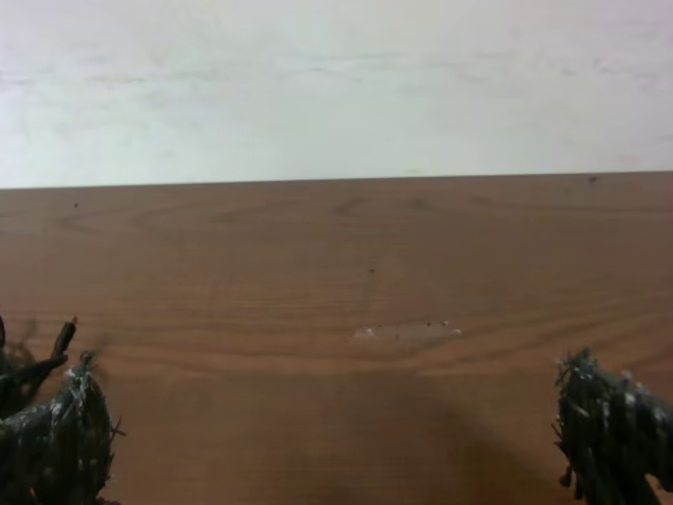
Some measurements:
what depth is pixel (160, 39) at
0.510 m
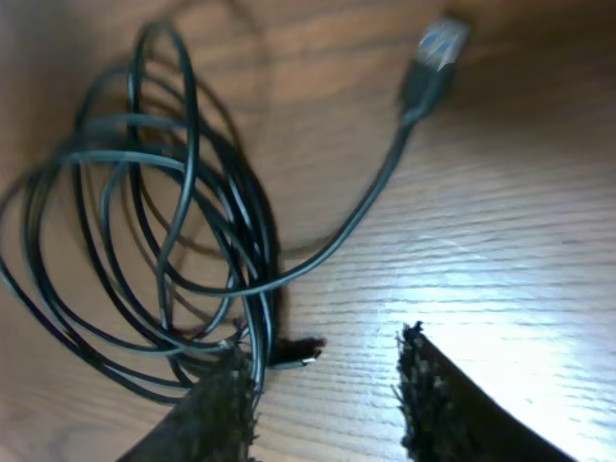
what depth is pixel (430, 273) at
0.166 m
